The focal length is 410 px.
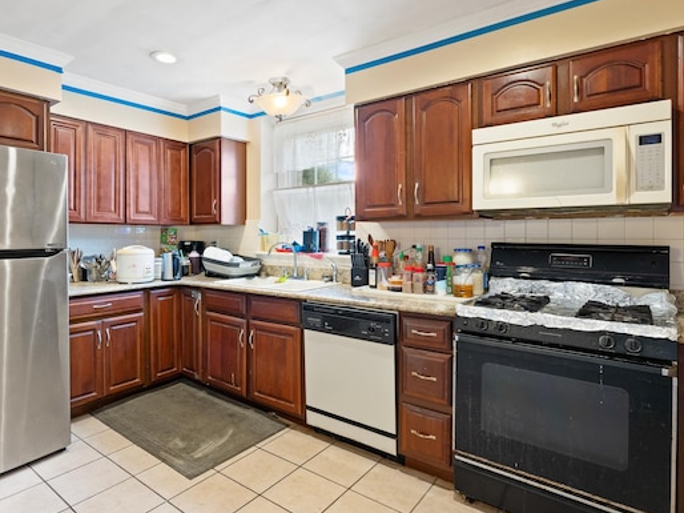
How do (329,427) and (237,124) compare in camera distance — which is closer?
(329,427)

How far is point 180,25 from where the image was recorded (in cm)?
233

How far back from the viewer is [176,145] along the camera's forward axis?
12.7 ft

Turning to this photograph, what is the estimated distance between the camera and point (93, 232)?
3.54 metres

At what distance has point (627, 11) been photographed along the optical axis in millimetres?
1774

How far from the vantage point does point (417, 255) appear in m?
2.72

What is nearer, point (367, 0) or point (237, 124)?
point (367, 0)

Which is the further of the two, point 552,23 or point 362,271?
point 362,271

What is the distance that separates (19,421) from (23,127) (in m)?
1.72

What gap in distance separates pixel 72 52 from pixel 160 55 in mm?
552

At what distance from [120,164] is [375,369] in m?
2.74

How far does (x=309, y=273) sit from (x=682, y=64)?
2624 mm

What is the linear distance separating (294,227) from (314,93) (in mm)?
1169

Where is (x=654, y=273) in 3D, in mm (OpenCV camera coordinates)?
(1488, 81, 1903)

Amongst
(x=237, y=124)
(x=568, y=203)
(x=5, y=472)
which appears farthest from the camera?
(x=237, y=124)

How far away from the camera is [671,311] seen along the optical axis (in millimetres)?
1765

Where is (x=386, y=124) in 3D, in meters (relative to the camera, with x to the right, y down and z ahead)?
(0.29, -0.85, 2.58)

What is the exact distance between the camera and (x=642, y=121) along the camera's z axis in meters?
1.69

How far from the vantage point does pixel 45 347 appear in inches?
92.6

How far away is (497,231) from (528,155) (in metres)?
0.58

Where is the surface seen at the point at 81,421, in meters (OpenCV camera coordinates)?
(-1.77, 1.12, 2.87)

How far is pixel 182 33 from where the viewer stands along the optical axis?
7.96 ft

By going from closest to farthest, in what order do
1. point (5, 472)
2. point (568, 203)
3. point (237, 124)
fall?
point (568, 203) < point (5, 472) < point (237, 124)
